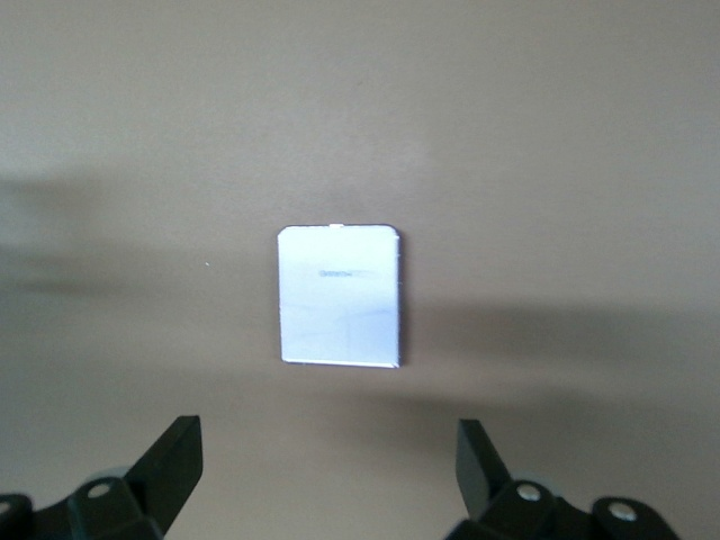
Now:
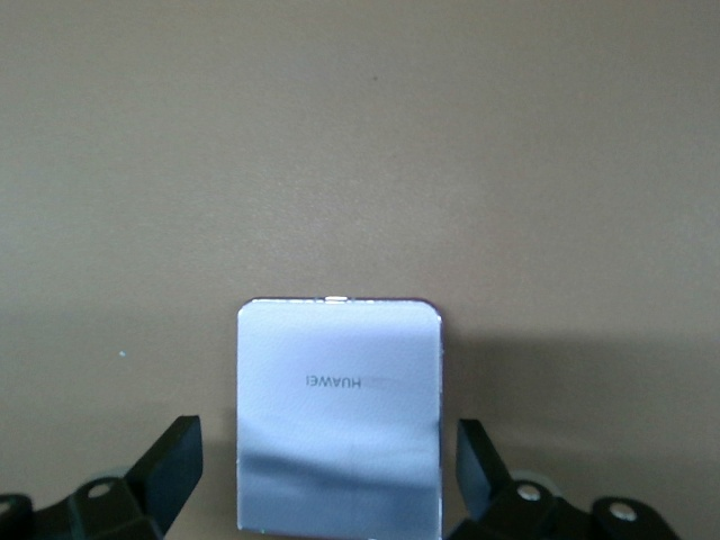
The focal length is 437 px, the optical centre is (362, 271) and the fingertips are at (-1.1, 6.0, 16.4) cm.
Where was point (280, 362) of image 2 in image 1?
[304, 263]
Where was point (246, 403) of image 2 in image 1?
[285, 287]
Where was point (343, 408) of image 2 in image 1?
[342, 289]
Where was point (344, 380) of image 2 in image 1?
[342, 273]
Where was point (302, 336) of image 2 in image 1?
[316, 247]
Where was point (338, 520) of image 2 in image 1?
[340, 353]
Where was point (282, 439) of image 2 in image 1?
[307, 308]
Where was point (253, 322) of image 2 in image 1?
[287, 239]
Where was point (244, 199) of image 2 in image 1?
[278, 165]
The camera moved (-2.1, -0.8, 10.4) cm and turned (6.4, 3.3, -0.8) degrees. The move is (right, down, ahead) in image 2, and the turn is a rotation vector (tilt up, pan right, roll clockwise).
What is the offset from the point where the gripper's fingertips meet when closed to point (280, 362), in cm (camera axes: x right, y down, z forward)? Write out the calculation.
Same point in image 1: (304, 263)
Lens distortion: small
Corrected for the turn = (304, 263) rotated by (-6.4, -3.3, 0.8) degrees = (278, 311)
Shift in y = 311 - 362 = -51 px
Pixels from centre = 311 - 271 = 40 px
Depth = (focal length · move down - pixels from centre · move ahead) / shift = (437 · (-0.8) - 40 · 10.4) / (-51) = (-349.6 - 416) / (-51) = -765.6 / (-51) = 15.0 cm
Right of the camera = (x - centre x) · depth / focal length = (280 - 362) · 15.0 / 437 = -2.8 cm
Down from the camera = (y - centre y) · depth / focal length = (362 - 271) · 15.0 / 437 = 3.1 cm
Offset = (right, down, depth) - fingertips = (-2.8, 3.1, 15.0) - (-1.1, 6.0, 16.4) = (-1.7, -2.9, -1.4) cm
Would the fingertips close on that exact spot? no
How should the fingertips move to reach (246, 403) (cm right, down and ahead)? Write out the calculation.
Same point in image 1: (285, 287)
Lens distortion: small
Corrected for the turn = (285, 287) rotated by (-6.4, -3.3, 0.8) degrees = (257, 336)
Shift in y = 336 - 403 = -67 px
Pixels from centre = 336 - 271 = 65 px
Depth = (focal length · move down - pixels from centre · move ahead) / shift = (437 · (-0.8) - 65 · 10.4) / (-67) = (-349.6 - 676) / (-67) = -1025.6 / (-67) = 15.3 cm
Right of the camera = (x - centre x) · depth / focal length = (246 - 362) · 15.3 / 437 = -4.1 cm
Down from the camera = (y - centre y) · depth / focal length = (403 - 271) · 15.3 / 437 = 4.6 cm
Offset = (right, down, depth) - fingertips = (-4.1, 4.6, 15.3) - (-1.1, 6.0, 16.4) = (-3.0, -1.4, -1.1) cm
Would the fingertips close on that exact spot? maybe
